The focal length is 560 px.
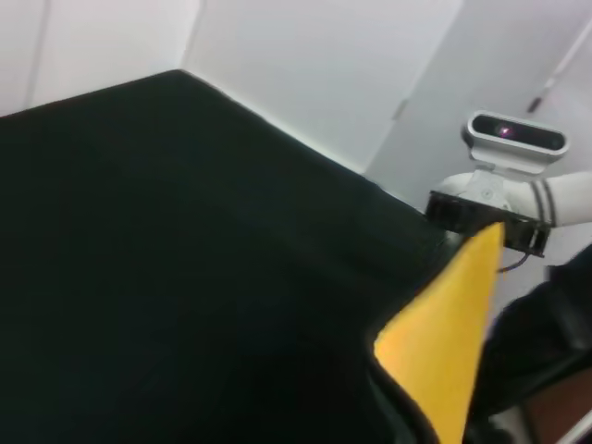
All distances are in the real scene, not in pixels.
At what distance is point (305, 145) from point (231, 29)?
237 mm

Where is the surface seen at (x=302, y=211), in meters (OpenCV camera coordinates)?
(0.019, -0.019, 0.822)

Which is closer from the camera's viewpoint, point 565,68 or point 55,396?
point 55,396

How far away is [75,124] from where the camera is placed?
0.751m

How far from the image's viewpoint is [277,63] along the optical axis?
3.231ft

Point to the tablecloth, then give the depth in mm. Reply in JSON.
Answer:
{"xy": [186, 260], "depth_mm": 626}

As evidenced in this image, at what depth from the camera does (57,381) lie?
1.466 ft

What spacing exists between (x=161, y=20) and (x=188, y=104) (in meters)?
0.136

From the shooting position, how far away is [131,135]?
0.789m

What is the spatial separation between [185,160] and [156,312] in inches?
12.06

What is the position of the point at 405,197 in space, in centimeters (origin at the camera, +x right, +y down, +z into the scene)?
(20.8, -4.8, 101.1)

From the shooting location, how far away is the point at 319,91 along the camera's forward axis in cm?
98.3

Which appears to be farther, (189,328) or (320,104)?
(320,104)

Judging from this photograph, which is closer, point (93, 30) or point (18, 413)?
point (18, 413)

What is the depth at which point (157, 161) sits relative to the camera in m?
0.764

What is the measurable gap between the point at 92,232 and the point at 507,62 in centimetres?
66.2

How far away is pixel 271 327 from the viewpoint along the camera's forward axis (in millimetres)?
596

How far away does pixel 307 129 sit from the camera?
3.337 ft

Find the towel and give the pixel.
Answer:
[444,334]
